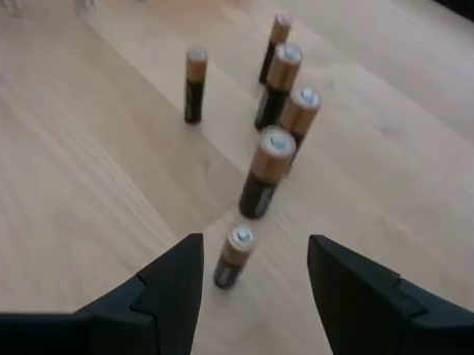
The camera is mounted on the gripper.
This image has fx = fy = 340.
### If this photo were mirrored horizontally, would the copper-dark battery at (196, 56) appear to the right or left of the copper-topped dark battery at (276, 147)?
Right.

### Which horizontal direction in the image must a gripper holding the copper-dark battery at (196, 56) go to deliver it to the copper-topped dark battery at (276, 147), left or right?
Right.

